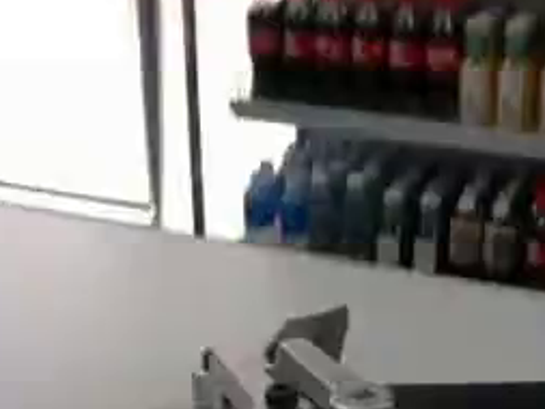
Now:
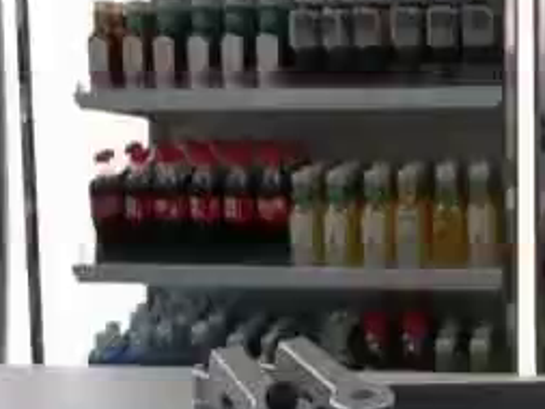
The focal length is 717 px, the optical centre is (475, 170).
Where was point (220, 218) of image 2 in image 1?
[384, 64]
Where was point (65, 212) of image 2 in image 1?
[224, 35]
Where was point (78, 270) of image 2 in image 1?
[235, 105]
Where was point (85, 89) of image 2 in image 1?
out of view
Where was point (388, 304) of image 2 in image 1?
out of view
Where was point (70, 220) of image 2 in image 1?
[229, 45]
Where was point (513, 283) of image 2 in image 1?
out of view
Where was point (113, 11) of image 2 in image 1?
out of view
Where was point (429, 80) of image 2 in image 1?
out of view
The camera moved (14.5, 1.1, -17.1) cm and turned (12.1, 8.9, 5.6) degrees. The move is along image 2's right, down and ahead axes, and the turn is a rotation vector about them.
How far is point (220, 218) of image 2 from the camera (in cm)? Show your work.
Same point in image 1: (384, 64)
Lens distortion: small
With the camera's turn undone = (384, 64) rotated by (-12.1, -8.9, -5.6) degrees = (266, 231)
Disparity in x = 266 - 220 = 46 px
Pixels from centre = 266 - 475 = -209 px
Depth = (focal length * move right - pixels from centre * move ahead) / disparity = (717 * 14.5 - (-209) * (-17.1)) / 46 = (10396.5 - 3573.9) / 46 = 6822.6 / 46 = 148.3 cm
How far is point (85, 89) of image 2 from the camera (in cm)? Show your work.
Same point in image 1: out of view, so can't triangulate
Depth ≈ 150.6 cm
